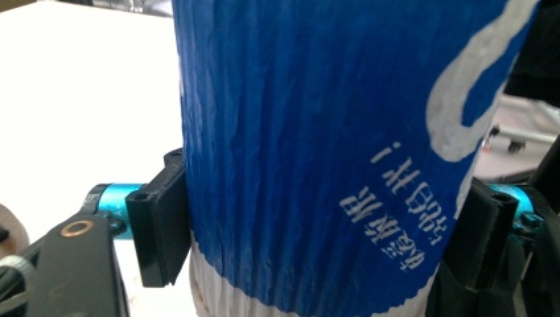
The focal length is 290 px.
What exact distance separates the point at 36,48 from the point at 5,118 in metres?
0.154

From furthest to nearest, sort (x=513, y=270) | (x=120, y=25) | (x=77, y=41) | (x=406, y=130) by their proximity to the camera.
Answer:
(x=120, y=25) > (x=77, y=41) > (x=513, y=270) > (x=406, y=130)

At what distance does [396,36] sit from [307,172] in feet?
0.078

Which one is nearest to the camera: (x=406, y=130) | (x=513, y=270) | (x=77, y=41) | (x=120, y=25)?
(x=406, y=130)

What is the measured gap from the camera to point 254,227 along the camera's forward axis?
0.184ft

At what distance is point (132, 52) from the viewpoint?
0.358m

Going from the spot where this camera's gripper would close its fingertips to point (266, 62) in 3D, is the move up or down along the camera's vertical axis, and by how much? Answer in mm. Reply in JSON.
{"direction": "up", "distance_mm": 22}

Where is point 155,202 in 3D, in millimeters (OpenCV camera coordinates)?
(-29, 10, 67)

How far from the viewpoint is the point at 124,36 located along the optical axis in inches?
15.50

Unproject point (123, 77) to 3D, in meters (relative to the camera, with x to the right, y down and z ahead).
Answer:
(-0.170, -0.088, 0.309)

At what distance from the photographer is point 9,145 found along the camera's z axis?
21.6cm

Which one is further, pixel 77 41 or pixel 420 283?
pixel 77 41

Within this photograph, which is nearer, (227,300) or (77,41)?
(227,300)

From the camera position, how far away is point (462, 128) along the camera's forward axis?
0.147 feet

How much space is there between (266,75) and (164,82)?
299mm

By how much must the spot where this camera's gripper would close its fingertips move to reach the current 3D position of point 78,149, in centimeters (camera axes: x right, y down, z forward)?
(-16.5, -1.4, 10.6)

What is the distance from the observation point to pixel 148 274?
0.072 meters

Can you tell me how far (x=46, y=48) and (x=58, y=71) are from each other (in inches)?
2.86

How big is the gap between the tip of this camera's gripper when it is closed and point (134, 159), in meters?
0.160

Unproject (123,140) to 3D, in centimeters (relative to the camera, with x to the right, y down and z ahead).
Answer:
(-12.8, -1.4, 23.2)

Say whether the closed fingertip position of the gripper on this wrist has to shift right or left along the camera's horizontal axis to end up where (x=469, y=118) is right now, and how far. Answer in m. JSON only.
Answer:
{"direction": "right", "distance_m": 0.020}

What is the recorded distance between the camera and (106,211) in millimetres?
70

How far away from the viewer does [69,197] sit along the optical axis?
0.186 metres

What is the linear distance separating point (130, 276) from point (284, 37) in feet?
0.523

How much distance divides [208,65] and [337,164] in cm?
2.7

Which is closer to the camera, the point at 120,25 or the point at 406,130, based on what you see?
the point at 406,130

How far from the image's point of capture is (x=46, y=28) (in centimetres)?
38.9
